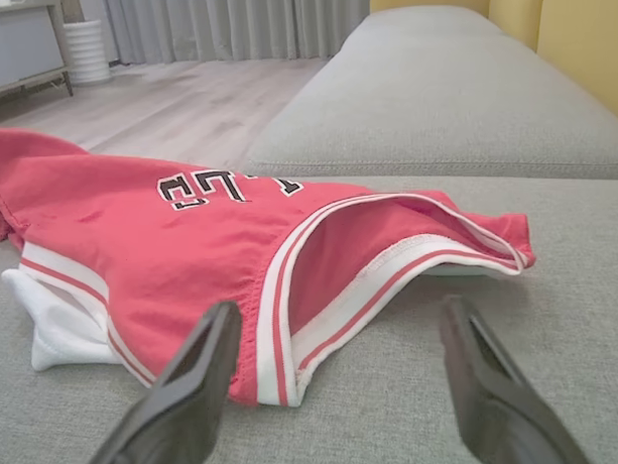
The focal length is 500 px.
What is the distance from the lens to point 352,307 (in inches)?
9.99

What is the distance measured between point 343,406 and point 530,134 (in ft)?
1.722

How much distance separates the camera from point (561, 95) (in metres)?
0.750

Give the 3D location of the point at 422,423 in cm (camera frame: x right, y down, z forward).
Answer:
(4.7, 7.9, 19.8)

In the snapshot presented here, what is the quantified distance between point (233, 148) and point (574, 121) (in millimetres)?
1366

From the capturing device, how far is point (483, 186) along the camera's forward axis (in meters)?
0.422

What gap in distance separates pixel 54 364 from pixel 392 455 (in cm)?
16.9

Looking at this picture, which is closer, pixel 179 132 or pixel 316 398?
pixel 316 398

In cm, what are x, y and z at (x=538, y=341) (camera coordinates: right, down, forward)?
(11.2, 5.3, 23.2)

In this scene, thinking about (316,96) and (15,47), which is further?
(15,47)

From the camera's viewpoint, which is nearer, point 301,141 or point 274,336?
point 274,336

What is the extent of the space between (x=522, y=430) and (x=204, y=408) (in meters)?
0.051

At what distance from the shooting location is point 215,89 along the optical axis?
2.927m

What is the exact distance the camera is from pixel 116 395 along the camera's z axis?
22.6cm

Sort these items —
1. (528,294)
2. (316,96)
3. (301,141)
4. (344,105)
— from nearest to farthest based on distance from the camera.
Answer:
(528,294) → (301,141) → (344,105) → (316,96)

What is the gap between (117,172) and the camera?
36.3 cm

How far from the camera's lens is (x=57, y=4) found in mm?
2942

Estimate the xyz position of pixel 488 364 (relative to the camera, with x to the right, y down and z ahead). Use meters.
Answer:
(0.031, 0.023, 0.084)

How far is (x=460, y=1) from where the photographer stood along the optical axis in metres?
2.580

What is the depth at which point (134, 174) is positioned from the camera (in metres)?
0.360

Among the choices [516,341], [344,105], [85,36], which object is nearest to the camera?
[516,341]

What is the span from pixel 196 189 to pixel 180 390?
275mm

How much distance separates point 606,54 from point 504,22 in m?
1.137
